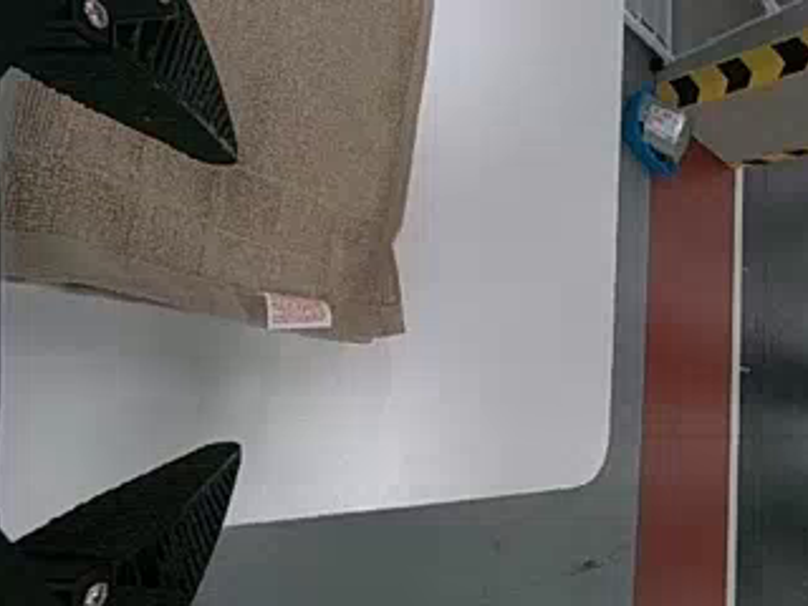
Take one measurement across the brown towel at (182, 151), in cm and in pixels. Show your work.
Actual size ≈ 16.9 cm
Edges: (10, 136), (407, 172)
Size in pixels = √((407 − 10)² + (172 − 136)²) = 399 px
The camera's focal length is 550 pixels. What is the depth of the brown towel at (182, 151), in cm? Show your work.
Depth = focal length × actual size / size in pixels = 550 × 16.9 / 399 = 23.3 cm
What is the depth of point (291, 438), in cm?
26.2
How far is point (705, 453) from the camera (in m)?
2.430
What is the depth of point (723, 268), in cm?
265.4
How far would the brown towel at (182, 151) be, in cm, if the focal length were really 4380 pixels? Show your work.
Depth = focal length × actual size / size in pixels = 4380 × 16.9 / 399 = 185.5 cm
